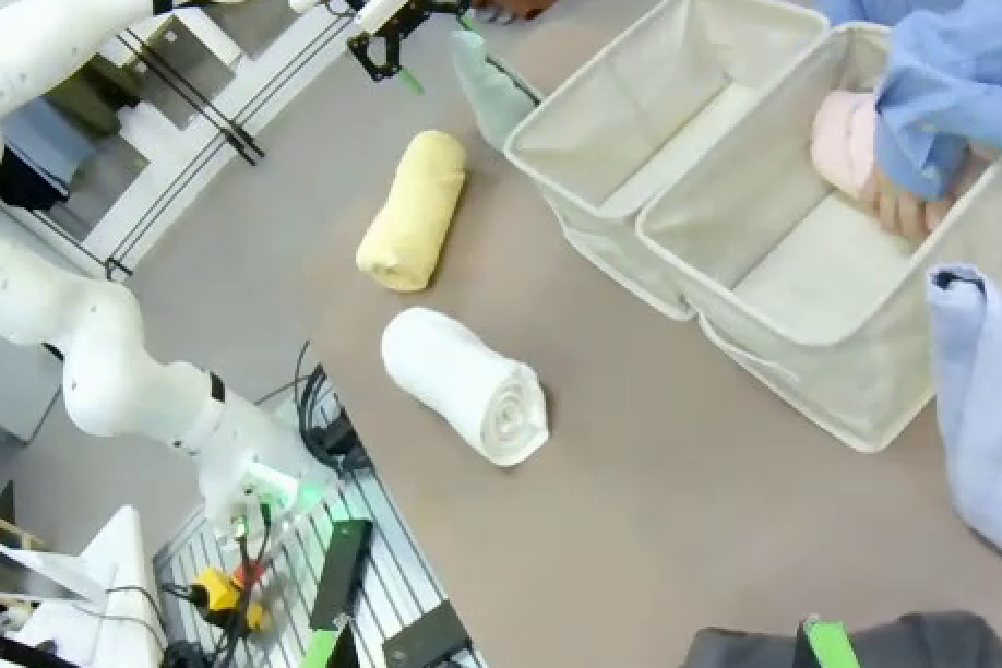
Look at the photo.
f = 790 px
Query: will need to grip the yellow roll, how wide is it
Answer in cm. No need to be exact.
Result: Approx. 8 centimeters
